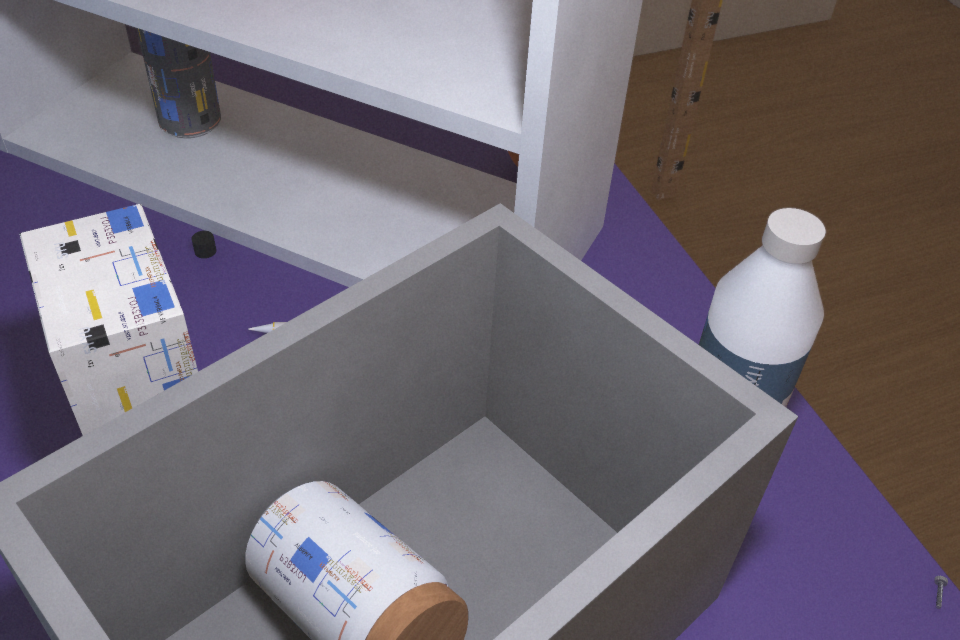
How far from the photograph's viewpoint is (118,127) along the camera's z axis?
0.842 m

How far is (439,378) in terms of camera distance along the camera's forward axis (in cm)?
58.3

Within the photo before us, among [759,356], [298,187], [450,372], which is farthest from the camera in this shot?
[298,187]

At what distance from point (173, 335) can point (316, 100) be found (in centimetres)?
46.5

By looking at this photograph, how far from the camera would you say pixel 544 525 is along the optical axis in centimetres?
59.7

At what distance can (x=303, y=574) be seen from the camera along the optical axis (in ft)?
1.613

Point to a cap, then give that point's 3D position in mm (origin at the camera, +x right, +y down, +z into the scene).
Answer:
(204, 244), at (-210, -57, 743)

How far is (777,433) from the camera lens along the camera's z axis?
44.2 centimetres

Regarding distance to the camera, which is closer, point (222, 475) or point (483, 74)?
point (222, 475)

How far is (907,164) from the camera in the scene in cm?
224.4

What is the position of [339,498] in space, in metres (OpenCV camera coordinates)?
(-0.076, 0.097, 0.529)

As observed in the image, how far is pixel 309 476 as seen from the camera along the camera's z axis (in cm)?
54.4

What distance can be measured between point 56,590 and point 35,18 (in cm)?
60.0

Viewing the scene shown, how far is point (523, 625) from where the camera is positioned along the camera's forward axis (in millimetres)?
372

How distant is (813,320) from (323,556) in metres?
0.293

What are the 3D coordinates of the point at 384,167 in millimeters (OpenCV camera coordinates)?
(-80, -128, 819)

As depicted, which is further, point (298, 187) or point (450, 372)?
point (298, 187)

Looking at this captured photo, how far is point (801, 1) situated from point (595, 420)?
7.814ft
